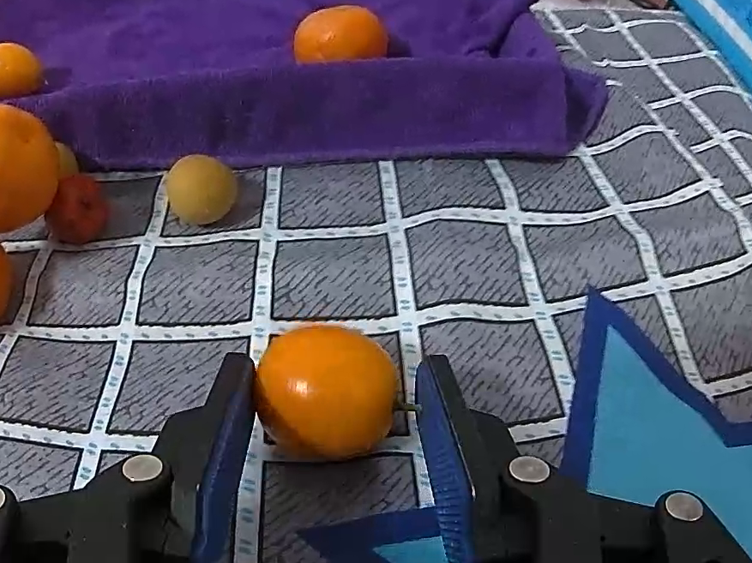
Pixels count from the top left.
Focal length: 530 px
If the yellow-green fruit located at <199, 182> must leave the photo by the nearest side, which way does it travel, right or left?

left

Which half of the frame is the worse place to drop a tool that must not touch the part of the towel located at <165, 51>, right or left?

left

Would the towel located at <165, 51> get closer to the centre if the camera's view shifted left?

yes

